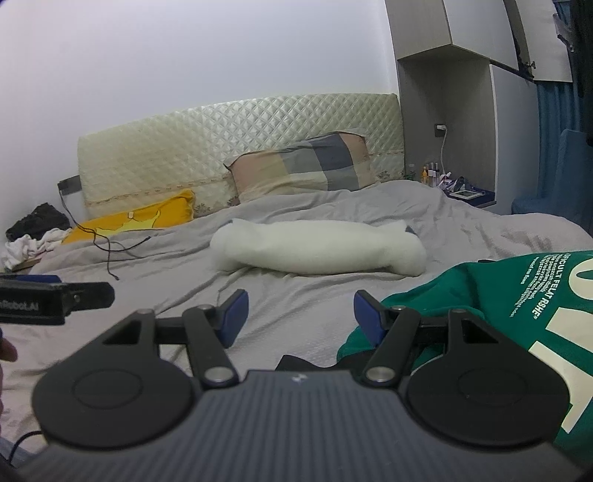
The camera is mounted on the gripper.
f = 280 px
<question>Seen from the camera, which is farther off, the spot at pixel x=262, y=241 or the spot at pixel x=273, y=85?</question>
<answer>spot at pixel x=273, y=85</answer>
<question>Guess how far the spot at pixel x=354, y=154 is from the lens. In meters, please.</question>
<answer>1.32</answer>
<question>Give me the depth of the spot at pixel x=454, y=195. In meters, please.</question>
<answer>1.29</answer>
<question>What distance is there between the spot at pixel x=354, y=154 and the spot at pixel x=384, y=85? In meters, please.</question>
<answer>0.58</answer>
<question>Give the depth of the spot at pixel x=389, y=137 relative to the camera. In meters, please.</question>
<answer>1.45</answer>
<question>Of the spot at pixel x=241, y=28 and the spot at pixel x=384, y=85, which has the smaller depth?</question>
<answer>spot at pixel x=241, y=28</answer>
